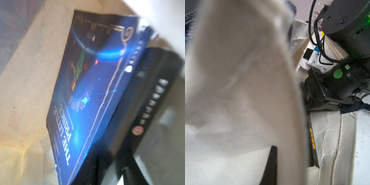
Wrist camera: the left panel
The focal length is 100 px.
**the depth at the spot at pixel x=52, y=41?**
That's 17.0 centimeters.

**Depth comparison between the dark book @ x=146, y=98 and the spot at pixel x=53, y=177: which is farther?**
The farther one is the spot at pixel x=53, y=177.

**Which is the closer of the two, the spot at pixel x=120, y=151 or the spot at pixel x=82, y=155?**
The spot at pixel x=120, y=151 is nearer the lens.

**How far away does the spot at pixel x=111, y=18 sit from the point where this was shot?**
I'd say 8.1 centimeters.

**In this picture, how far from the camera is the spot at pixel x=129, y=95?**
The spot at pixel x=129, y=95 sits about 6.5 centimeters away.

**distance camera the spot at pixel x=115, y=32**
About 7.6 centimeters from the camera.

